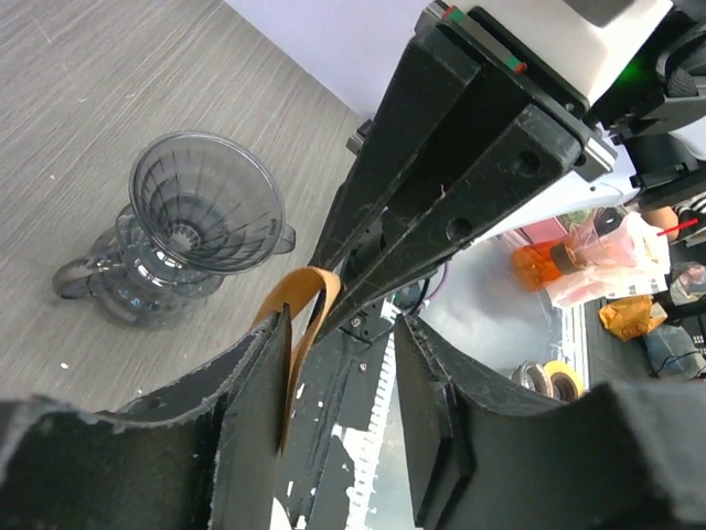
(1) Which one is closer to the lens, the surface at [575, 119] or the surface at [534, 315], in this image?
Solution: the surface at [575, 119]
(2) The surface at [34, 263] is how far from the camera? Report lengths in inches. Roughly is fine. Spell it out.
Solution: fourteen inches
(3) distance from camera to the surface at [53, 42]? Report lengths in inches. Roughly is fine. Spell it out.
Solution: seventeen inches
